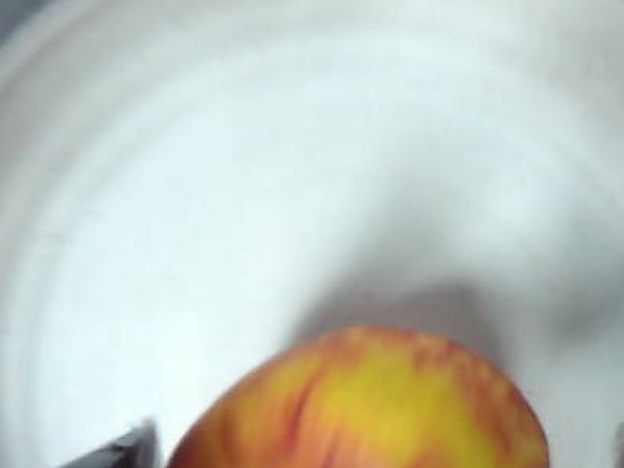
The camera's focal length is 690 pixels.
Query: Is the gap between the fingertips and the plate near [350, 128] smaller than 3 centimeters? Return JSON.
Result: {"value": false}
